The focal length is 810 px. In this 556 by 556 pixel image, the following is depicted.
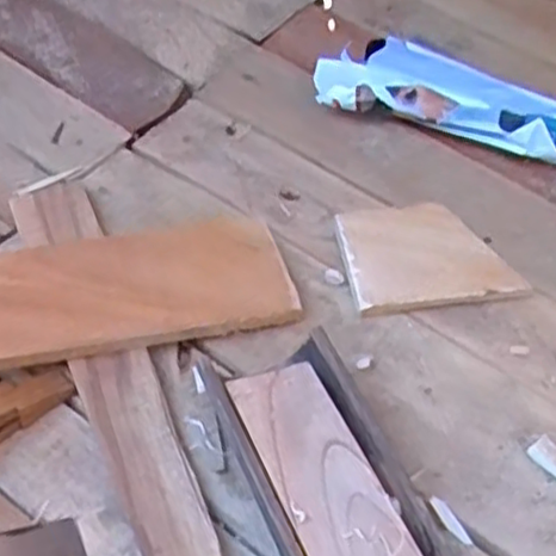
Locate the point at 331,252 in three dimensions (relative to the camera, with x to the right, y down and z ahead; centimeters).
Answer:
(4.3, -2.1, 66.4)

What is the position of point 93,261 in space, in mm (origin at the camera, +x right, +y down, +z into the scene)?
(-135, -12, 592)

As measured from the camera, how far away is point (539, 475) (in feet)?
1.801

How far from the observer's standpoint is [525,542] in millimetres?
519

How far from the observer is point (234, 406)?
0.515 metres

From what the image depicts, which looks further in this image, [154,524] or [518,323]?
[518,323]

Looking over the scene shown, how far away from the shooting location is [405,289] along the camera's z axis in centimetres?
62.6

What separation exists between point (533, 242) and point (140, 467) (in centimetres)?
38.1

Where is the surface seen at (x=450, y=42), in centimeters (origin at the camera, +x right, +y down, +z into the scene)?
(17.7, -24.1, 84.4)

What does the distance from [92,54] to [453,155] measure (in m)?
0.354

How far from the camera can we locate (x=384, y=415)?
0.569 meters

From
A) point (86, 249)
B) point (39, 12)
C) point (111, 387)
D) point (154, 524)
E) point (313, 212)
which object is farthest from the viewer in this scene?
point (39, 12)

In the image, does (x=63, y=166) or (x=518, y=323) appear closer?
(x=518, y=323)

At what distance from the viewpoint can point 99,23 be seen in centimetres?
80.8

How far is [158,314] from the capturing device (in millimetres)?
569

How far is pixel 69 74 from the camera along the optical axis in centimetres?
77.1

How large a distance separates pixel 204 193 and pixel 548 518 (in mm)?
371

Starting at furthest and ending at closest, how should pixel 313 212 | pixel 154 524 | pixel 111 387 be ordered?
pixel 313 212
pixel 111 387
pixel 154 524

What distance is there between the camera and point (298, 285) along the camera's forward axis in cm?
63.2

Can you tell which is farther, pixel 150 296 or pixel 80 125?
pixel 80 125

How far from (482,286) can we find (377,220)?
0.322 feet

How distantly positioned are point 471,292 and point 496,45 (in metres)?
0.335

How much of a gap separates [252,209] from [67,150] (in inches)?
6.81
